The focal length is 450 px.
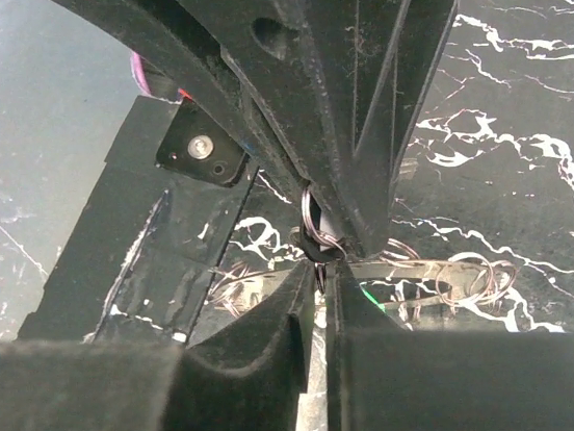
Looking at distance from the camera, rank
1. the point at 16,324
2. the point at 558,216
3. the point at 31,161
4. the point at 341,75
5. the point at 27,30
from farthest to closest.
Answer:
1. the point at 27,30
2. the point at 31,161
3. the point at 16,324
4. the point at 558,216
5. the point at 341,75

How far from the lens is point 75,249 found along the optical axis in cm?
36.1

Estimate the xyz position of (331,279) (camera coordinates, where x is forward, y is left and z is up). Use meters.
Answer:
(0.121, -0.012, -0.017)

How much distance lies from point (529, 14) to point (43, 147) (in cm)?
41.8

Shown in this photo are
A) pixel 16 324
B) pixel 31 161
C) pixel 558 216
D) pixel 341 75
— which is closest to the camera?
pixel 341 75

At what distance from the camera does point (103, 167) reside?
381 millimetres

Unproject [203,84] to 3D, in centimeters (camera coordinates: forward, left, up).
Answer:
(10.0, 1.8, 2.8)

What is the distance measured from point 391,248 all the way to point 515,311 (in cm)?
9.1

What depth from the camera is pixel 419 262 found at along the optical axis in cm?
30.2

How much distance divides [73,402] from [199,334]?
11.78 inches

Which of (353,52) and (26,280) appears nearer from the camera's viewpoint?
(353,52)

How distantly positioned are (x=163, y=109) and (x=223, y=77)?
0.31 m

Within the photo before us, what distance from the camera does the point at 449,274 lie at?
0.30 m

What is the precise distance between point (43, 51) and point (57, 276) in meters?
0.22

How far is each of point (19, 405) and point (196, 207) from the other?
1.069 feet

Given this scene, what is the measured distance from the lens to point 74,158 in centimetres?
39.0

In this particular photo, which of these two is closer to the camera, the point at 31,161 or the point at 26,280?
the point at 26,280

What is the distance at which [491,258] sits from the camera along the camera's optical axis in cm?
29.3

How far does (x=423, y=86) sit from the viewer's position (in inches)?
4.75

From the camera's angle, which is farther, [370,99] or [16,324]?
[16,324]

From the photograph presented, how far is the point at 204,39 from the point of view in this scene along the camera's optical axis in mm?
93

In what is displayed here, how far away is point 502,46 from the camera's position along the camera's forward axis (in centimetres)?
34.2

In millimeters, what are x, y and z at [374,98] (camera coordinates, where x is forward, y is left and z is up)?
(106, -21, 28)
